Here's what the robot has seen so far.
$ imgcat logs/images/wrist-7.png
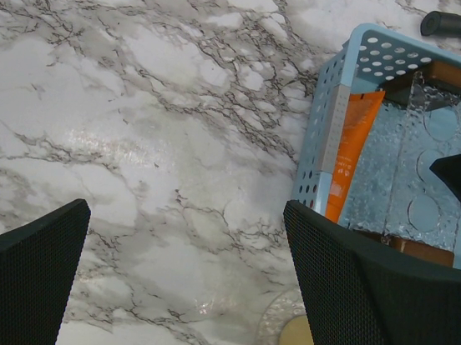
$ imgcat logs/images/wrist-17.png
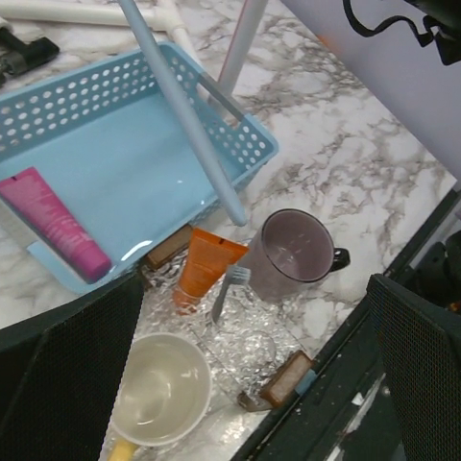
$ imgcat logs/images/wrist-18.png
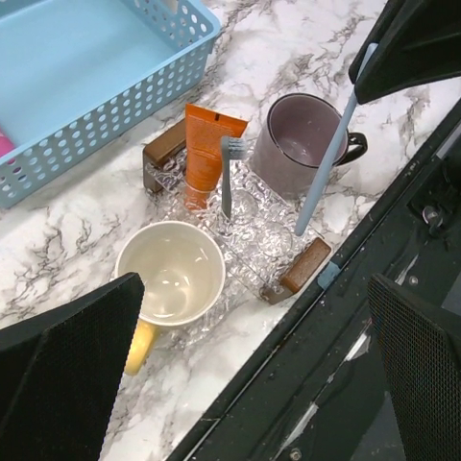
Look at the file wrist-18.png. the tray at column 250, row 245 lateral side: left
